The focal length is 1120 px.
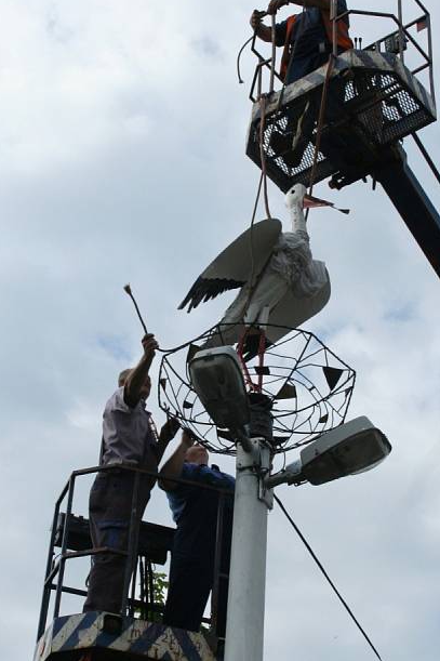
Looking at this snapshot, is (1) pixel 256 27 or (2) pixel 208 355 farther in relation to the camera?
(1) pixel 256 27

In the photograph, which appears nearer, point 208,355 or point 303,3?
point 208,355

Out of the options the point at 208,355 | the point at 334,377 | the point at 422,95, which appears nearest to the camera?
the point at 208,355

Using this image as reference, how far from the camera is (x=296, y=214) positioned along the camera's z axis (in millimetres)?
8139

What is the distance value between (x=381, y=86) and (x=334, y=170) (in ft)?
4.34

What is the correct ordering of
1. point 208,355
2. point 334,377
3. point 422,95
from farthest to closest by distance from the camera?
point 422,95 → point 334,377 → point 208,355

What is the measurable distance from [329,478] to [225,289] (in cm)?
196

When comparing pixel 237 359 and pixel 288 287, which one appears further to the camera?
pixel 288 287

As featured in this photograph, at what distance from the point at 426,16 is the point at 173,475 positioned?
586cm

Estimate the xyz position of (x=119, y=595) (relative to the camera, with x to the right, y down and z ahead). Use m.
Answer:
(-0.63, 1.67, 7.05)

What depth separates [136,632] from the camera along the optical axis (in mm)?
6931

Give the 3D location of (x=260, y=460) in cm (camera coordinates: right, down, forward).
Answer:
(22, 72, 625)

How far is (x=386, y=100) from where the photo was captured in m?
10.5

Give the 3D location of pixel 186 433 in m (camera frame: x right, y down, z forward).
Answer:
(-0.22, 0.66, 7.21)

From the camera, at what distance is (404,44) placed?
10.6 metres

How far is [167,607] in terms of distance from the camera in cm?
741

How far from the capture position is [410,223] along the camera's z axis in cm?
1213

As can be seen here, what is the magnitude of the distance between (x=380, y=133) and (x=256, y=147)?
1.29 meters

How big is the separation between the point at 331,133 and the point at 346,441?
5.60 metres

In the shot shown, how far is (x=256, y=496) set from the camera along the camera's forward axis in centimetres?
613

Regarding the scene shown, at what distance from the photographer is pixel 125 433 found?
7.43m

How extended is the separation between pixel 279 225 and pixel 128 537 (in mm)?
2233

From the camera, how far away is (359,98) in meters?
10.5
